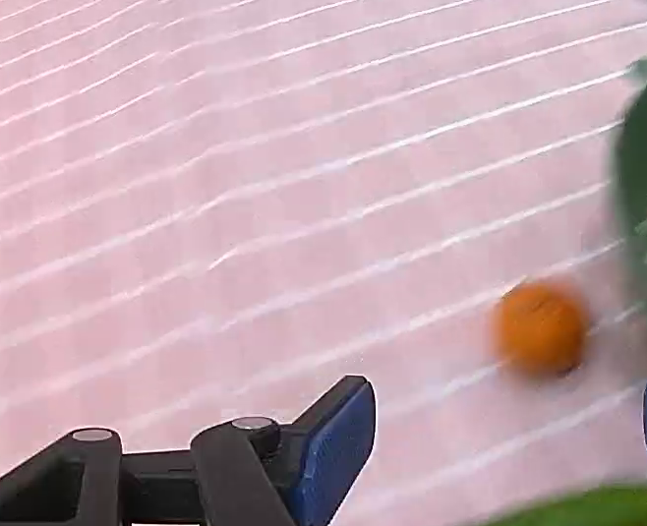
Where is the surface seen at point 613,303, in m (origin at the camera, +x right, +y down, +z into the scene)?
(0.141, 0.021, 0.342)

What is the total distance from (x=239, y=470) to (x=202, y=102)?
40.9cm

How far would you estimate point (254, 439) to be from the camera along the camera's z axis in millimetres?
114

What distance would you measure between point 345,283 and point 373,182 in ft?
0.22

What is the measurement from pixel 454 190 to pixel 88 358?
220 millimetres

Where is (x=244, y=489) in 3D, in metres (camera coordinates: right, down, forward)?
(-0.011, 0.028, 0.091)

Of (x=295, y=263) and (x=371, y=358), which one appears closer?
(x=371, y=358)

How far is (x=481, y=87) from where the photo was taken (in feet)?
1.45

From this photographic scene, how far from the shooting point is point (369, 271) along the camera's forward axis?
0.38 meters

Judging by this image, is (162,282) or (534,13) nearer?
(162,282)

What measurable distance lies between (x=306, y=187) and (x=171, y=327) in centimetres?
11.1

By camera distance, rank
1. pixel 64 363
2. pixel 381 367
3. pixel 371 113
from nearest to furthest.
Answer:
pixel 381 367
pixel 64 363
pixel 371 113

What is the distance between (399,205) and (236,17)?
8.88 inches

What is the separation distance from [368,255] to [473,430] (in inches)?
4.35

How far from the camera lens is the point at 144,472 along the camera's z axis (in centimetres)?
10.3

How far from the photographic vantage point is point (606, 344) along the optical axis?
1.086ft

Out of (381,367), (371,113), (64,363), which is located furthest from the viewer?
(371,113)

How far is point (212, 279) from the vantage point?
0.40m

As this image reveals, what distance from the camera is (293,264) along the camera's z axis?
39.1 cm

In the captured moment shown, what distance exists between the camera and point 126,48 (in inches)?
20.90

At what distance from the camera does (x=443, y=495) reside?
30.6 centimetres

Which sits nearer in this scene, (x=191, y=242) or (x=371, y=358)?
(x=371, y=358)

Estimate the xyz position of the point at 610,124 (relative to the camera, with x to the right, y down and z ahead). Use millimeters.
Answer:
(168, -83, 408)
